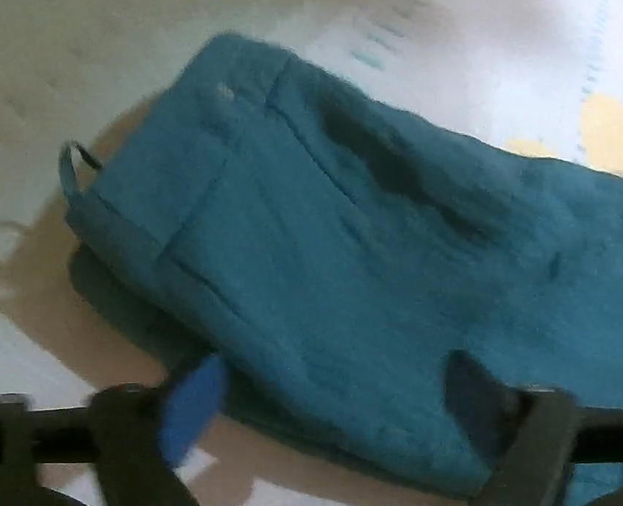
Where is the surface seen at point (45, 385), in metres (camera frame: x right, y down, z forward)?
(-0.105, 0.053, 0.196)

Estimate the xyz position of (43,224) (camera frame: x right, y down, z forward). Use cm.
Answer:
(-12.1, -1.2, 22.9)

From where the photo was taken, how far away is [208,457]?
0.197 m

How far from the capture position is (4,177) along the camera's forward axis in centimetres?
23.6

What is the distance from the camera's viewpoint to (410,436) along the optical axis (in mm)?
195

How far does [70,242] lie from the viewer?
22.8 cm

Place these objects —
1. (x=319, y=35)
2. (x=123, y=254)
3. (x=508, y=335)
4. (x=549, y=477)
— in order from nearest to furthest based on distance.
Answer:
(x=549, y=477) → (x=123, y=254) → (x=508, y=335) → (x=319, y=35)

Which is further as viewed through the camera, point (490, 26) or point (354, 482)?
point (490, 26)

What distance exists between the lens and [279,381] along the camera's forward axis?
0.191 meters

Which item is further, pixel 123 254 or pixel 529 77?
pixel 529 77

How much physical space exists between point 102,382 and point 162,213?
70 mm

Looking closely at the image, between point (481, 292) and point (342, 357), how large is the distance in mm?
73

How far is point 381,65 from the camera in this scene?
0.325 metres

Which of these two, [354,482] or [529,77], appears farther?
[529,77]

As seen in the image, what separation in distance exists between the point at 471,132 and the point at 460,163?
70 mm

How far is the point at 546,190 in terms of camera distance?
0.271 meters

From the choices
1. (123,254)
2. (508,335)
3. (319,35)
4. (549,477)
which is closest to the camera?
(549,477)

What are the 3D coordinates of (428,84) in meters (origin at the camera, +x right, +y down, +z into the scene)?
(0.072, -0.103, 0.324)

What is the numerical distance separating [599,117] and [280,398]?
0.307 m

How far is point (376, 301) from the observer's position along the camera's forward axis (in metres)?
0.221

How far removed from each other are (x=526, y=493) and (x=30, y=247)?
0.222 meters

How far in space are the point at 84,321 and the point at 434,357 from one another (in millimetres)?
142

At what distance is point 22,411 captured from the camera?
0.087 meters
